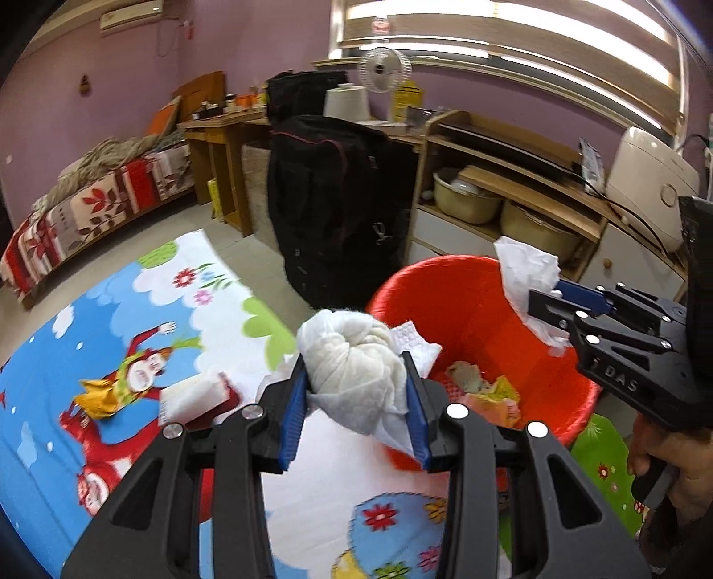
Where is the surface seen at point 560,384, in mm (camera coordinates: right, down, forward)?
(247, 111, 250)

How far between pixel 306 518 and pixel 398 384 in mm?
151

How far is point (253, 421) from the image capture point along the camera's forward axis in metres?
0.07

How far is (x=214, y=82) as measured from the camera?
143.8 centimetres

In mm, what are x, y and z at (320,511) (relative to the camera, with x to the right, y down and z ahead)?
(-26, 162, 154)

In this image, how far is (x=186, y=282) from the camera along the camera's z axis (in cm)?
33.4

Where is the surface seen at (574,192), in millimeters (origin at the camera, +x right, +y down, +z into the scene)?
(494, -227, 441)

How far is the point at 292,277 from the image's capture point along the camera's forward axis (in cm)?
112.4

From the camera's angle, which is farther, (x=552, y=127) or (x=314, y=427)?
(x=552, y=127)

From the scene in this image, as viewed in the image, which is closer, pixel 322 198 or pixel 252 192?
pixel 322 198

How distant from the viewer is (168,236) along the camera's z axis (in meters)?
1.57

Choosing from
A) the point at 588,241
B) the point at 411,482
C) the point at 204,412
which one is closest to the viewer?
the point at 411,482

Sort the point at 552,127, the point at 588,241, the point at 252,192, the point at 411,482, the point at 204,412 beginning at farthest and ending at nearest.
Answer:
the point at 252,192, the point at 552,127, the point at 588,241, the point at 204,412, the point at 411,482

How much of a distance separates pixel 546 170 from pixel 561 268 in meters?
0.25

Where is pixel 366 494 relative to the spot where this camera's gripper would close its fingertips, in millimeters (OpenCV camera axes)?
(8, 118, 36)

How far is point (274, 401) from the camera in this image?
8.6 cm

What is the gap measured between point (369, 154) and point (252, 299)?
0.54 m

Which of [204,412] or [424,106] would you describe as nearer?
[204,412]

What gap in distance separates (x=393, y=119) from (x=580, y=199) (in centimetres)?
62.6

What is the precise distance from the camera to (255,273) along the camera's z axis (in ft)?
4.28

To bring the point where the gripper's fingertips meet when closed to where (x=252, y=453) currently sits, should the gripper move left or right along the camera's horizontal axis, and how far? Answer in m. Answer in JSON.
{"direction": "left", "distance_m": 0.028}

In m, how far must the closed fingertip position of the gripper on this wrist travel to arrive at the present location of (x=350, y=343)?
0.03

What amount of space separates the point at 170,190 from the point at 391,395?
226.1 cm

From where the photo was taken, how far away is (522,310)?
0.17m

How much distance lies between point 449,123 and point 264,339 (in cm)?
68.9

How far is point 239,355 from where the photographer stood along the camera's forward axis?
25.6 cm

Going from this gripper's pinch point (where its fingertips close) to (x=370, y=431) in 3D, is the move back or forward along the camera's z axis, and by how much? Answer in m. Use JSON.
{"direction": "back", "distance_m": 0.032}
